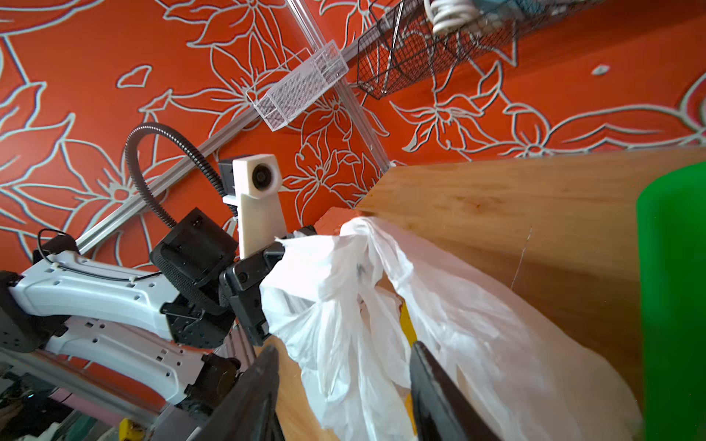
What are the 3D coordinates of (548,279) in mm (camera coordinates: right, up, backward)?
(292, -86, -355)

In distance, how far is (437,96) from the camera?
65.4 centimetres

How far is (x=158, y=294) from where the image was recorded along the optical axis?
303mm

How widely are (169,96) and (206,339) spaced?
0.602 metres

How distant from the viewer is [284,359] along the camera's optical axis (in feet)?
1.771

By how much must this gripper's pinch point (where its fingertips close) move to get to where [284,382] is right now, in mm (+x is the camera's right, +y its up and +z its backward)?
(-123, -263, -399)

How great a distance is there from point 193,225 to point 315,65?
1.825 feet

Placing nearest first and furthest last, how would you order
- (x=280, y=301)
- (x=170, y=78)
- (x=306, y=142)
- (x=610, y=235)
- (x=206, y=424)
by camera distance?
1. (x=206, y=424)
2. (x=280, y=301)
3. (x=610, y=235)
4. (x=170, y=78)
5. (x=306, y=142)

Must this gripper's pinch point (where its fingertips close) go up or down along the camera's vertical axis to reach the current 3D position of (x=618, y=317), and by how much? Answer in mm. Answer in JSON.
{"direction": "down", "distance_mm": 60}

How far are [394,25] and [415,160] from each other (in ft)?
1.311

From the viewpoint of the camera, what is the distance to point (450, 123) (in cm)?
67.3

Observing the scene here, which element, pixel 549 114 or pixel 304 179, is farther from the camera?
pixel 304 179

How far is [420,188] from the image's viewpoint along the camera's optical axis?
2.367 feet

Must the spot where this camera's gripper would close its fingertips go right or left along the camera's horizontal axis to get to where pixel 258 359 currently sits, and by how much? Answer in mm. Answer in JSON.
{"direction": "left", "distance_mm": 30}

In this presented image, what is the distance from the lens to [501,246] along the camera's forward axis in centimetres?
43.5

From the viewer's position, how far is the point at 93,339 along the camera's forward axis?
0.336 m

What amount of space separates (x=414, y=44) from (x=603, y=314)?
58.5 centimetres

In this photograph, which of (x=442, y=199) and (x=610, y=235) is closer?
(x=610, y=235)

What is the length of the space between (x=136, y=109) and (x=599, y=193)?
37.88 inches

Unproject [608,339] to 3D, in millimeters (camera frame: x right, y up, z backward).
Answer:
(295, -131, -277)

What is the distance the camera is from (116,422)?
60.1cm

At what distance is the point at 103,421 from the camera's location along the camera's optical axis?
0.596m

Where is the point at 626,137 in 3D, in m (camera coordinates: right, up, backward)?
(0.503, 0.129, -0.442)

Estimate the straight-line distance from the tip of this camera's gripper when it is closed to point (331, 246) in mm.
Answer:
82

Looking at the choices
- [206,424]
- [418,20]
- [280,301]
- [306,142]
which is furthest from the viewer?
[306,142]

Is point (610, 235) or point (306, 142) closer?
point (610, 235)

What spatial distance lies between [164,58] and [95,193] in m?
0.346
